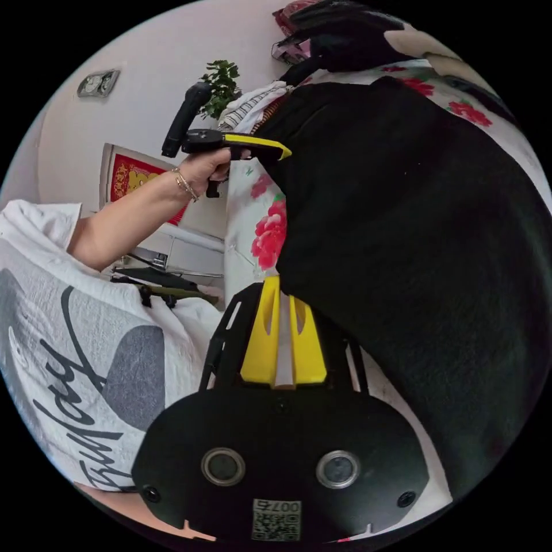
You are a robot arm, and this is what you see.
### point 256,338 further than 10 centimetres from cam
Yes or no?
no

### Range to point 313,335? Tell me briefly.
Looks like 7.8 centimetres.

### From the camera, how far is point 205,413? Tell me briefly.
About 3.9 centimetres from the camera.

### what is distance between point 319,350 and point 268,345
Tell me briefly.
Just about 2.5 centimetres.

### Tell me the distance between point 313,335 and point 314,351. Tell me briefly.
Around 1.0 centimetres.

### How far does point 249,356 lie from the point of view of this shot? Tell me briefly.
About 6.8 centimetres.

